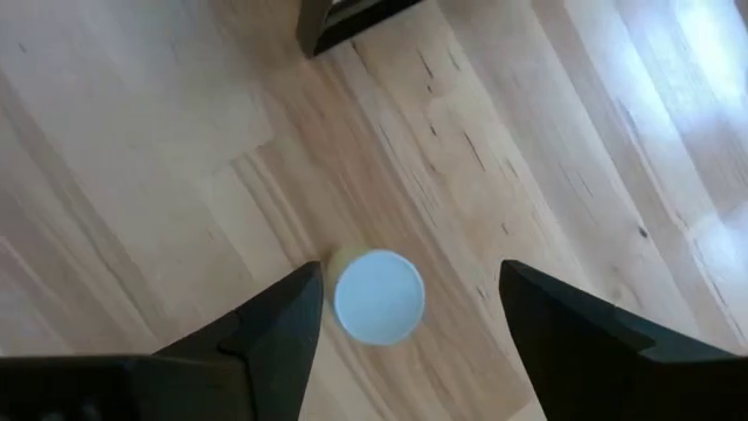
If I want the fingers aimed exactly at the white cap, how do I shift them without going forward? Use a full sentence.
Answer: The lateral and vertical move bringing the gripper in line with the white cap is 1.1 centimeters left and 0.2 centimeters down.
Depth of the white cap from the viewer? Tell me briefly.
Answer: The white cap sits 10.3 centimeters from the camera.
